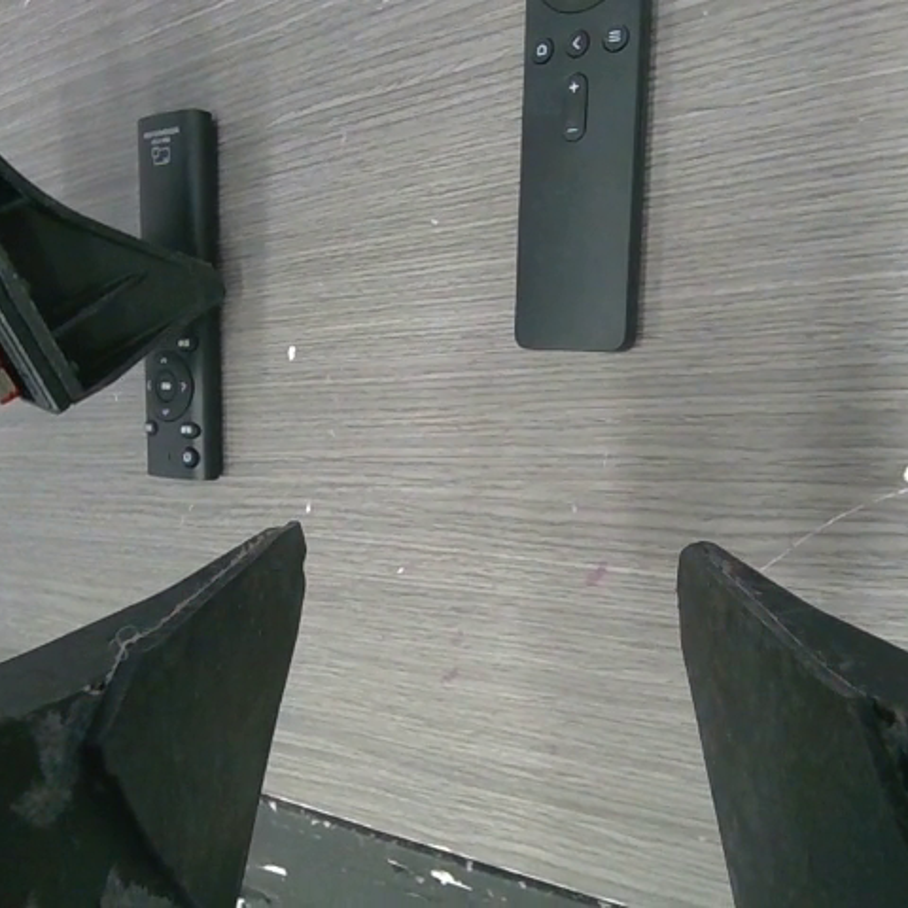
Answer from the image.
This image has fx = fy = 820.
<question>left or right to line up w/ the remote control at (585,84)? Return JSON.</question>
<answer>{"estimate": "right"}</answer>
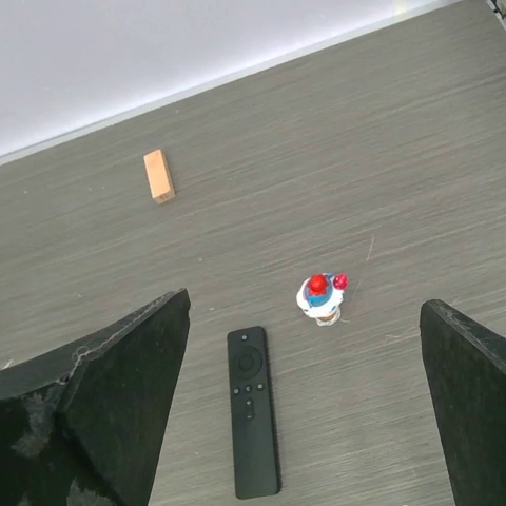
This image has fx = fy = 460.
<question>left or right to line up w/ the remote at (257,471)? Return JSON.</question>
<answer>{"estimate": "left"}</answer>
